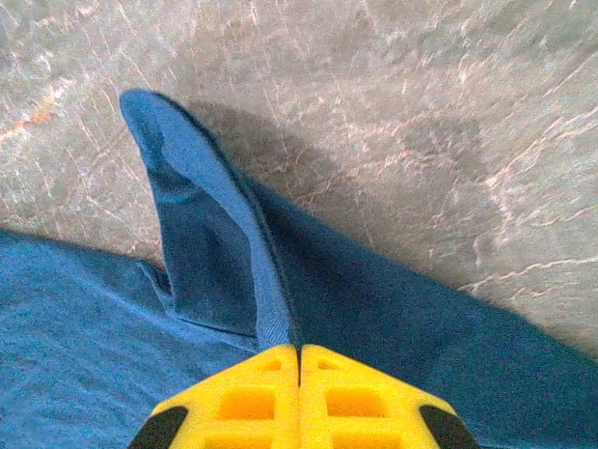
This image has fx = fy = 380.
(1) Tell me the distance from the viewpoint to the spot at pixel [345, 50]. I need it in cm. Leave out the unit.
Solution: 15.5
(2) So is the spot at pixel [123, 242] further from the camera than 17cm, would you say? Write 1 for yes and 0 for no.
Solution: 1
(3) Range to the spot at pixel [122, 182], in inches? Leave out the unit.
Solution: 8.1
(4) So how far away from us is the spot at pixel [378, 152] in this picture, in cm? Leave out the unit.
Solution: 15.8
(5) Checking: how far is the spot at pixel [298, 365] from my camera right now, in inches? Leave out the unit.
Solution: 3.2
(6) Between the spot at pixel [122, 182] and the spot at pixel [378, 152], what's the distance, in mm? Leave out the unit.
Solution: 139
